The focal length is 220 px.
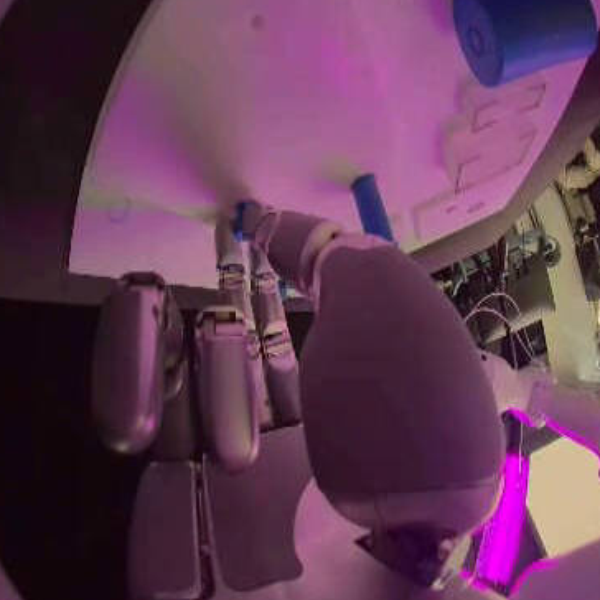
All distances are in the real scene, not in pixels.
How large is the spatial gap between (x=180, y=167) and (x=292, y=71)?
6.2 centimetres

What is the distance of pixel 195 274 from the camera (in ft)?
0.660

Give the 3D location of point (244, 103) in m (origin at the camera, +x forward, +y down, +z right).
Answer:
(0.073, -0.062, -0.023)

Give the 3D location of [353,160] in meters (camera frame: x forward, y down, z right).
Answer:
(0.121, -0.067, 0.032)

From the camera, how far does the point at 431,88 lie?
3.13 inches

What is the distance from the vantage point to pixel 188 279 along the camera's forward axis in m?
0.207

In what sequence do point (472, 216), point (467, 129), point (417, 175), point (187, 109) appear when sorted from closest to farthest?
1. point (187, 109)
2. point (467, 129)
3. point (417, 175)
4. point (472, 216)

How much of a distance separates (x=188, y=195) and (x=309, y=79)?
0.079 m

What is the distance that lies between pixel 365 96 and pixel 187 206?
107mm

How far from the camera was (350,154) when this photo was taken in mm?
115

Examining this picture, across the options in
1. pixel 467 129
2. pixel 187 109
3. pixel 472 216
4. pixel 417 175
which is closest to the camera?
pixel 187 109

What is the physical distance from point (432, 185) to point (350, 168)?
0.093 m

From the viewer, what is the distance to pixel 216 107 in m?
0.071

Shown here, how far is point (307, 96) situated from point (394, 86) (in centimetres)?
4.2

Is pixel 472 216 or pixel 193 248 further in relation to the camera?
pixel 472 216

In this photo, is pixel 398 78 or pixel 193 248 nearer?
pixel 398 78

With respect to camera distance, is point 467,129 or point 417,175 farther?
point 417,175

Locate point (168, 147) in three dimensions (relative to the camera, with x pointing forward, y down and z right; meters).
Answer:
(0.079, -0.052, -0.058)

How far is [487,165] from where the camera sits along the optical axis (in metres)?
0.114

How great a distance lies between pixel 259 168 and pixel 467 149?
13.0 centimetres

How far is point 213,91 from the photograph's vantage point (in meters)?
0.065

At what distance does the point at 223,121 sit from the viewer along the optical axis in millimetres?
78

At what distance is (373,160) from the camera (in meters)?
0.124
